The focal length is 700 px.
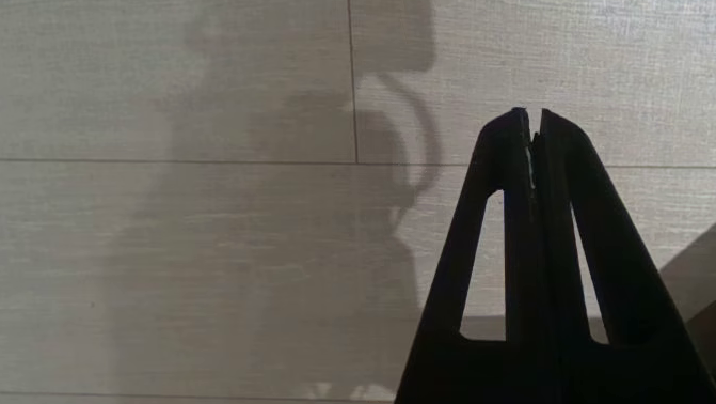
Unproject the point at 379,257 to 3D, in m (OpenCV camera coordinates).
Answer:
(0.018, 0.039, 0.513)

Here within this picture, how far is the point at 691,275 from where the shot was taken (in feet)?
1.56

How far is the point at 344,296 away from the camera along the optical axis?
530 millimetres

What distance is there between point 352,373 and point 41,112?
29.2 centimetres

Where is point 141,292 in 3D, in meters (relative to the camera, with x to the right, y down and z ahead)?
(-0.159, 0.067, 0.560)

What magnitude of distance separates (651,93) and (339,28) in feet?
0.69

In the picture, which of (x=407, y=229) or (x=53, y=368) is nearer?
(x=407, y=229)

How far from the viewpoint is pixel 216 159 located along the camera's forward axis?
0.51 metres

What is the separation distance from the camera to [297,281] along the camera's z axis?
1.746ft

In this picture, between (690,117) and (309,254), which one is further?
(309,254)

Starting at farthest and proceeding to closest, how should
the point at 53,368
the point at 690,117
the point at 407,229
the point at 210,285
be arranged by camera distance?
the point at 53,368 → the point at 210,285 → the point at 407,229 → the point at 690,117

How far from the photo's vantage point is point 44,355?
1.964 ft

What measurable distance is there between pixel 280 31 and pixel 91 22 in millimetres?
126

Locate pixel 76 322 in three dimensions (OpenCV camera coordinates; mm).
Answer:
(-212, 91, 581)

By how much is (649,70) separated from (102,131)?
375 mm

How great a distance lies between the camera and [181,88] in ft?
1.60

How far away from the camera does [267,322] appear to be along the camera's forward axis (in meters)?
0.55

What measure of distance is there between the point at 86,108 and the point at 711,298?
0.46 m

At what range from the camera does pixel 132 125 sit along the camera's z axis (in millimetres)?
507

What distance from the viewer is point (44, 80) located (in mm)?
506

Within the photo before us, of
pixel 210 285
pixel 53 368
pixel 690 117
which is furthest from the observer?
pixel 53 368

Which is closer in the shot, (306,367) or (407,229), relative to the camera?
(407,229)

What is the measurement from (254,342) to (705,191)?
353mm
